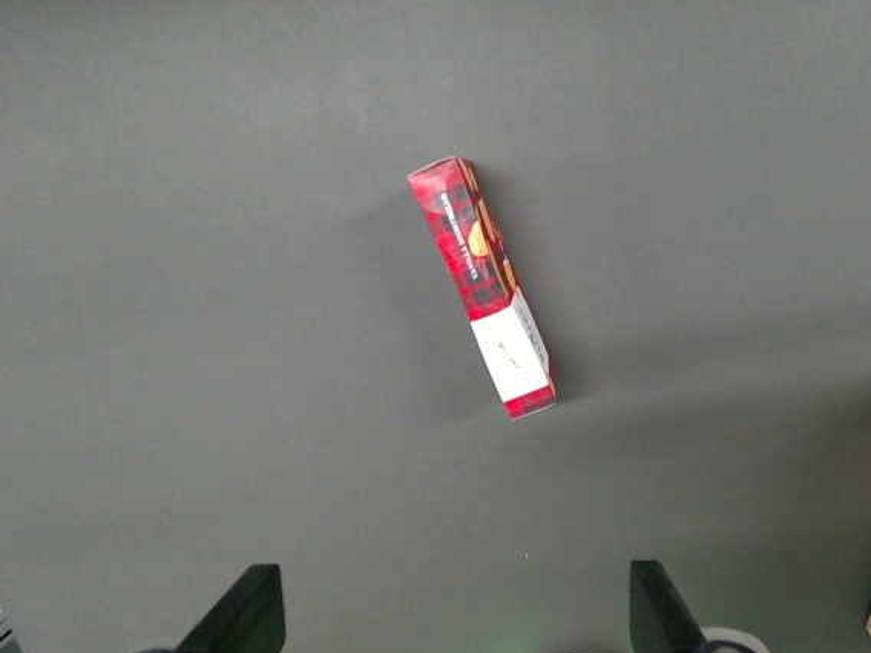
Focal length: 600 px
<question>Locate the box and estimate the distance from the camera (centimeters). If it isn't there, say not visible.</question>
<answer>482,287, 46.8 cm</answer>
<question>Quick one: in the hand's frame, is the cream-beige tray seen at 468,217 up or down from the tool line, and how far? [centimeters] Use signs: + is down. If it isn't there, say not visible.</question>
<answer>not visible</answer>
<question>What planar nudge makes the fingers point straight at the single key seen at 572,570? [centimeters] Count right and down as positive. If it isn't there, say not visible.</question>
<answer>not visible</answer>
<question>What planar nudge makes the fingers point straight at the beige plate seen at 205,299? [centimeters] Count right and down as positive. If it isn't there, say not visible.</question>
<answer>not visible</answer>
